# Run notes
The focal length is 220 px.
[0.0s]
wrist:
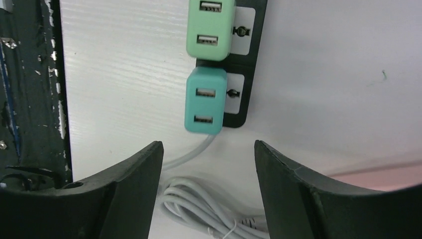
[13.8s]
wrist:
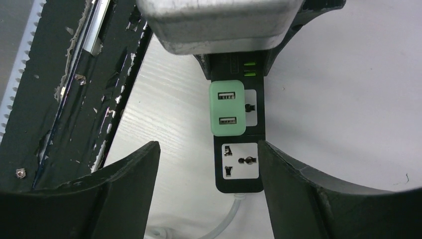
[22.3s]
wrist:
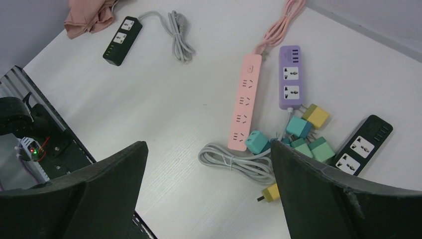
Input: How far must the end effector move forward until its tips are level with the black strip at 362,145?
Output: Roughly 5.9 in ahead of the tips.
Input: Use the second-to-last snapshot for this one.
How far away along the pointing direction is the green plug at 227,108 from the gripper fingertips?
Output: Estimated 0.9 in.
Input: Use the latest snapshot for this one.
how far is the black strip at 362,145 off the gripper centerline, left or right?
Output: Probably 12.1 in right.
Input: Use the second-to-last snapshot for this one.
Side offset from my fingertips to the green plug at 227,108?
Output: 0.5 in right, approximately.
